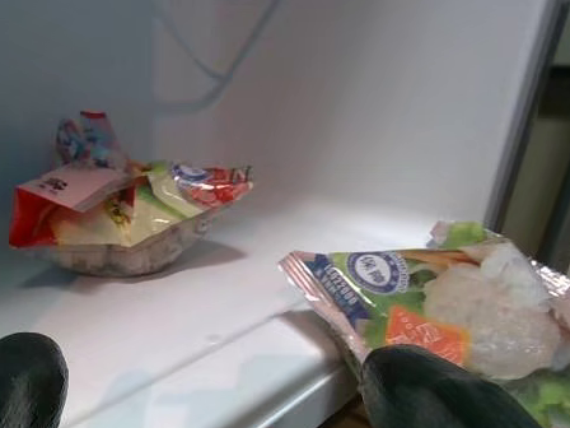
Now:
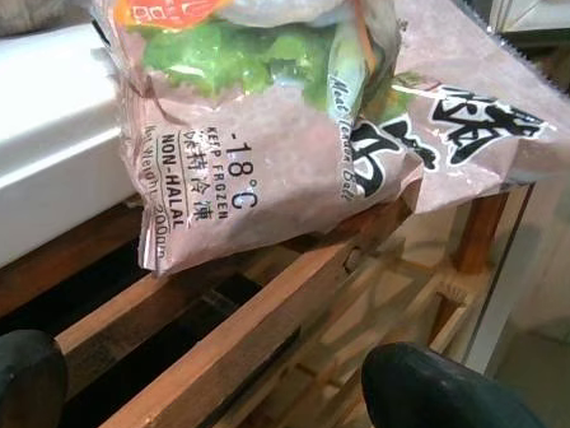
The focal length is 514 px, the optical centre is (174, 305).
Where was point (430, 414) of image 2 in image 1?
on the gripper
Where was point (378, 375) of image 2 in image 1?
on the gripper
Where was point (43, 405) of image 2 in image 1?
on the gripper
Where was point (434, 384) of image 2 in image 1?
on the gripper
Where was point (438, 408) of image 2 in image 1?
on the gripper
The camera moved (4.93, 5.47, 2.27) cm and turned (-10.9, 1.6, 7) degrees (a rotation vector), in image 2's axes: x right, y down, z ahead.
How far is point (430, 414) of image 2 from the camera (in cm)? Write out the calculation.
Same point in image 1: it moves with the camera, so can't triangulate
Estimated depth ≈ 7.7 cm
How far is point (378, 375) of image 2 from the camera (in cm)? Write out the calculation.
Same point in image 1: it moves with the camera, so can't triangulate
Estimated depth ≈ 9.6 cm
